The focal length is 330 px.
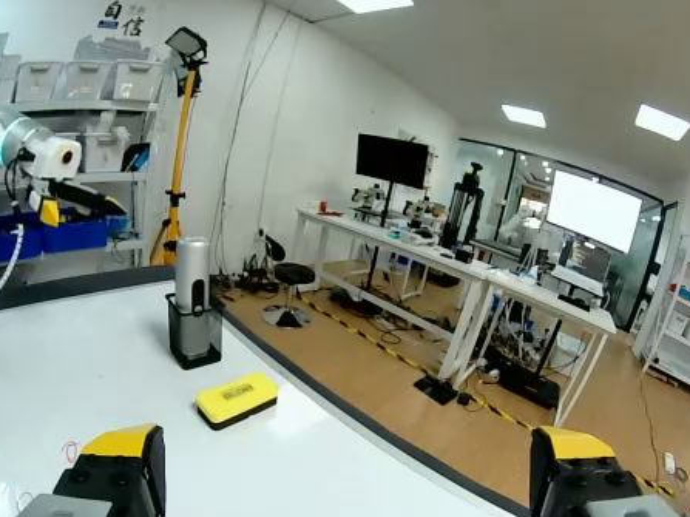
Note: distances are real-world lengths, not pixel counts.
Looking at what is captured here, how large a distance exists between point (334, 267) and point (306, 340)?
1.79 m

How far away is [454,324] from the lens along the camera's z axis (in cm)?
285.2

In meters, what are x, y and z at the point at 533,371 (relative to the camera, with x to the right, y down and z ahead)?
(1.485, 0.850, 2.134)

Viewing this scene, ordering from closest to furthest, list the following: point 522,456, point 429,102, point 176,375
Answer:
point 176,375 < point 522,456 < point 429,102

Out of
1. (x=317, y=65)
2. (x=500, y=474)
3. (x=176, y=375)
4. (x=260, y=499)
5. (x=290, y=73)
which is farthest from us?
(x=317, y=65)

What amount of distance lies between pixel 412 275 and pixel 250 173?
2.35m

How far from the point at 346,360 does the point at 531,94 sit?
367.7cm

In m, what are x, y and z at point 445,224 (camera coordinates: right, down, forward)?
(1.290, -0.455, 4.060)

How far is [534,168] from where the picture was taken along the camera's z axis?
497.8 cm

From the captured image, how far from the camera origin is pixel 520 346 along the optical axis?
2.36 meters

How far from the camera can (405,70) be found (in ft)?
11.90

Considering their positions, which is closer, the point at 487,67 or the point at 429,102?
the point at 487,67

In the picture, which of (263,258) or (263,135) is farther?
(263,258)

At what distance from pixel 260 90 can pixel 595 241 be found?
2.84m

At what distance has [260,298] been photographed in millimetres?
2650

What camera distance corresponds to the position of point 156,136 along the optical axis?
163.4 centimetres

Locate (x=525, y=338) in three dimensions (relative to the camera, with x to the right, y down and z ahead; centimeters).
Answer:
(160.3, 67.7, 250.1)

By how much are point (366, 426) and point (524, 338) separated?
264.0cm

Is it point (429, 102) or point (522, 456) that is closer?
point (522, 456)

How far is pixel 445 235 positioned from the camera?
4.00 metres

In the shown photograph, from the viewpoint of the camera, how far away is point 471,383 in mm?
1928

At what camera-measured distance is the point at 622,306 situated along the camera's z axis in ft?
13.61

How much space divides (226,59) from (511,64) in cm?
269.5
